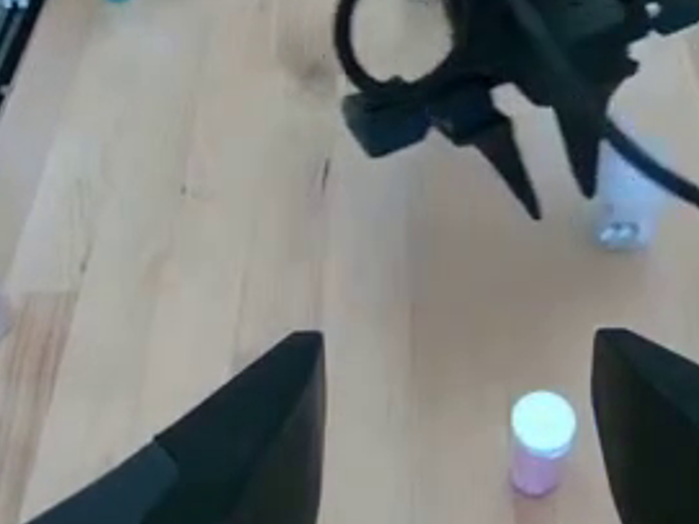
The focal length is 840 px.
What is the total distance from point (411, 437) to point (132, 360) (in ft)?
0.515

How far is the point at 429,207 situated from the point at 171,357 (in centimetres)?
16.9

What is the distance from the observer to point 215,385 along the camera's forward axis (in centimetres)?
43.9

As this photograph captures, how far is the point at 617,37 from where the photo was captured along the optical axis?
33.6 cm

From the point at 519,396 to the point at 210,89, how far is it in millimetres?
303

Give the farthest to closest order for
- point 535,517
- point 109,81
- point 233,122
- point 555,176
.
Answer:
point 109,81 → point 233,122 → point 555,176 → point 535,517

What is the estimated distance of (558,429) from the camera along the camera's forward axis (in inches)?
13.37

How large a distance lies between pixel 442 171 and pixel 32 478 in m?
0.281

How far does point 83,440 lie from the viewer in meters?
0.431

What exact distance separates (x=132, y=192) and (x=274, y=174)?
90mm

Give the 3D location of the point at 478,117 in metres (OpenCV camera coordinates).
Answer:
(0.062, -0.070, 0.394)

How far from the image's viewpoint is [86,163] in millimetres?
543

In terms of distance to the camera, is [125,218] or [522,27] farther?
[125,218]

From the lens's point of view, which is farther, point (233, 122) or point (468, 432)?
point (233, 122)

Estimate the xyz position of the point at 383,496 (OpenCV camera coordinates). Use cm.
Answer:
(1.6, 11.0, 39.5)

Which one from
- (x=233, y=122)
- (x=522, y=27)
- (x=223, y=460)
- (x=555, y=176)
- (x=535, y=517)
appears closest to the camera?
(x=223, y=460)

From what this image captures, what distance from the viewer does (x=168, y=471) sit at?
0.068m

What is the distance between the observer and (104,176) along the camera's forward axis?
0.535 metres

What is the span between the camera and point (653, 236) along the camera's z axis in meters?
0.460

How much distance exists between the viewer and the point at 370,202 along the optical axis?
49.7 cm

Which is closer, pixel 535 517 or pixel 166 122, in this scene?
pixel 535 517

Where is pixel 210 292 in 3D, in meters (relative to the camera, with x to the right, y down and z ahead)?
(-0.078, 0.017, 0.474)

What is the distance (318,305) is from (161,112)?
0.647ft
